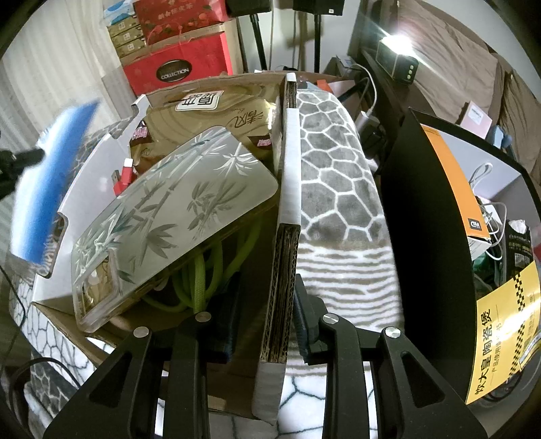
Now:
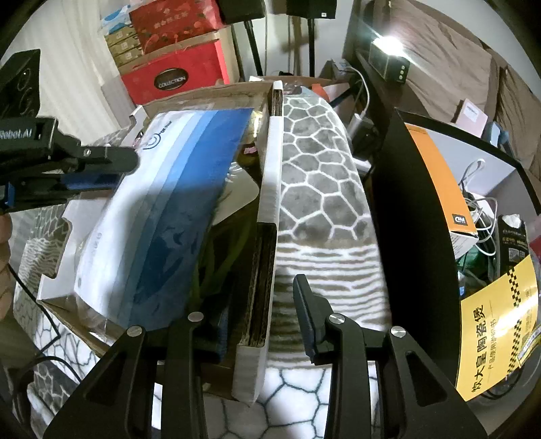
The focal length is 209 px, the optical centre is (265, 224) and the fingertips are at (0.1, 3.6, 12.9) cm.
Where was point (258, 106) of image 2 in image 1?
[271, 98]
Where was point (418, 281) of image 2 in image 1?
[432, 286]
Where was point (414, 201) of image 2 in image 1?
[429, 203]
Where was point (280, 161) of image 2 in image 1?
[300, 156]
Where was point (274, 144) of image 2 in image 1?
[292, 137]
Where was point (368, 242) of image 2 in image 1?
[382, 244]
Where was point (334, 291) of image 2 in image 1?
[349, 295]
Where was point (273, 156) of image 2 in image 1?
[293, 151]
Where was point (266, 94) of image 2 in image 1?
[278, 86]
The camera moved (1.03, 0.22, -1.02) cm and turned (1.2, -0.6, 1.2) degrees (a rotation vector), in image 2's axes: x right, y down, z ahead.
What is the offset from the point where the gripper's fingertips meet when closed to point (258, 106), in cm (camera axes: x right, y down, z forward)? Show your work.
In image 1: (271, 98)
Lens distortion: large, but it has little effect on this depth
Corrected for the turn = (271, 98) rotated by (-1.2, 0.6, -1.2) degrees = (271, 104)
Shift in x = 271 − 258 = 13 px
Pixels from centre = 271 − 265 = 6 px
Depth = (focal length × move right − pixels from centre × move ahead) ÷ shift = (209 × 1.03 − 6 × (-1.02)) ÷ 13 = (215.27 − (-6.12)) ÷ 13 = 221.39 ÷ 13 = 17.0 cm
Right of the camera ≈ -0.6 cm
Down from the camera ≈ -10.9 cm
Offset = (right, down, depth) − fingertips = (-0.6, -10.9, 17.0) − (0.1, 3.6, 12.9) = (-0.7, -14.5, 4.1) cm
Between the fingers? no
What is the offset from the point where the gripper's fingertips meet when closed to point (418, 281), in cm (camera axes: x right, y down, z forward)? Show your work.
In image 1: (432, 286)
Lens distortion: too large to triangulate
Depth by eye ≈ 12.1 cm
Right of the camera ≈ 11.4 cm
Down from the camera ≈ 4.3 cm
Offset = (right, down, depth) − fingertips = (11.4, 4.3, 12.1) − (0.1, 3.6, 12.9) = (11.3, 0.7, -0.8) cm
Between the fingers? no
